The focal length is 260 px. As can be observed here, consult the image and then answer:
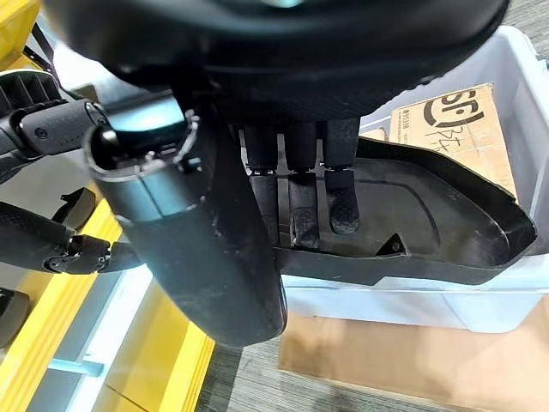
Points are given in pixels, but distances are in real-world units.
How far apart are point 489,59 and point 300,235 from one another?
54.0 cm

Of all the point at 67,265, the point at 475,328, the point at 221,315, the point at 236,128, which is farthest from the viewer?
the point at 475,328

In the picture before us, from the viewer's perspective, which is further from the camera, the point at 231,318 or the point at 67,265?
the point at 67,265

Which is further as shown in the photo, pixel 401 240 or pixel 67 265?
pixel 67 265

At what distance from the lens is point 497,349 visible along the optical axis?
0.437 m

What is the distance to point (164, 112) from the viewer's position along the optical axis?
0.051m

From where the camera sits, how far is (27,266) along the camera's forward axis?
7.58 inches

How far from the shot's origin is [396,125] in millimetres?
486

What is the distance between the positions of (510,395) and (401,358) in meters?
0.164

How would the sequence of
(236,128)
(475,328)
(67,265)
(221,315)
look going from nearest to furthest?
(221,315)
(236,128)
(67,265)
(475,328)

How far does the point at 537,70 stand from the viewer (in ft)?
1.112

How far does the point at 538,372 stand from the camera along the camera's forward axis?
15.52 inches

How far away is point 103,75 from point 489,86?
547 mm

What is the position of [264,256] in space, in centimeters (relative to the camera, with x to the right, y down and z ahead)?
(-0.3, 1.2, 7.3)

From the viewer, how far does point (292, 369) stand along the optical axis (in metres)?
0.612

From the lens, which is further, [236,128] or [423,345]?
[423,345]

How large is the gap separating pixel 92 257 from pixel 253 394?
798mm

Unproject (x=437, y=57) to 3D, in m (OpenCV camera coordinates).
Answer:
(0.029, -0.028, 0.046)

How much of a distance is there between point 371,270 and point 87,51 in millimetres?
130

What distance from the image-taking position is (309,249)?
0.374ft

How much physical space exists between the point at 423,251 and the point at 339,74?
15.0 cm

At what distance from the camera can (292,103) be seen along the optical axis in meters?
0.063

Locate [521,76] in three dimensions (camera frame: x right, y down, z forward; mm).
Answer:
(343, -190, 355)
